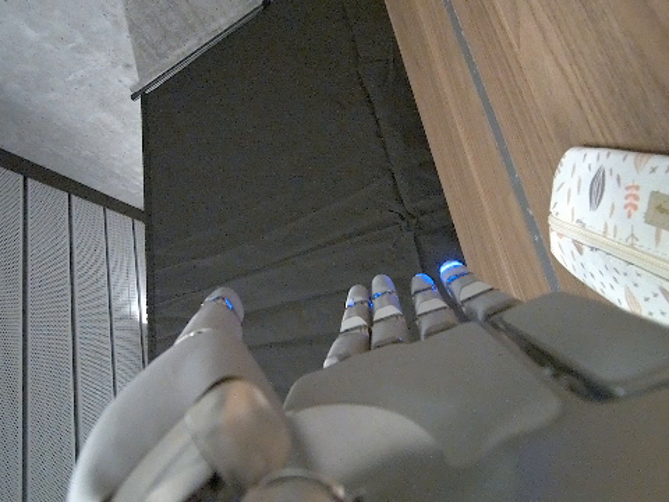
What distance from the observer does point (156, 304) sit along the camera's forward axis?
879mm

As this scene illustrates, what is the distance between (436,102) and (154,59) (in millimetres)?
1036

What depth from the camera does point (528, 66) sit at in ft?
0.853

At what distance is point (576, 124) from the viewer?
223 mm

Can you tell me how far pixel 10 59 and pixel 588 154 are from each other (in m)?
1.475

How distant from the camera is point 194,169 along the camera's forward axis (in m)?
0.945

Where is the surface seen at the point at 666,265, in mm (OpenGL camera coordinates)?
(154, -7, -160)

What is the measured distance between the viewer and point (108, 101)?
1137mm

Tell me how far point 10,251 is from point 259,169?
1.158 m

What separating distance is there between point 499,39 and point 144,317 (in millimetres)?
2001

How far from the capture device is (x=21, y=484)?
0.987 metres

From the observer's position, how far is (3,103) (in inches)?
40.58

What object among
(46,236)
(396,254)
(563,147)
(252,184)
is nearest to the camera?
(563,147)

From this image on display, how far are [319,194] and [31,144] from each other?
134.0 cm

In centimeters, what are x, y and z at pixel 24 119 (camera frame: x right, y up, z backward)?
(-119.9, 46.7, -110.5)

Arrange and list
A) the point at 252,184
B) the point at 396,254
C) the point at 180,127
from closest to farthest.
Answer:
the point at 396,254 → the point at 252,184 → the point at 180,127

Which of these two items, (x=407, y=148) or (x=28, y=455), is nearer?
(x=407, y=148)

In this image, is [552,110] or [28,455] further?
[28,455]

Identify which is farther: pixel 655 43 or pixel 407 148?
pixel 407 148

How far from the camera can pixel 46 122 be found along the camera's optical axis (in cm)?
114.2

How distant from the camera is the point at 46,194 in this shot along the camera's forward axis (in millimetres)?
1328

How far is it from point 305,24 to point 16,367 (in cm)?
152.7

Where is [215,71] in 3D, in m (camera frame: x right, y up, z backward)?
(-0.390, 0.532, -0.995)
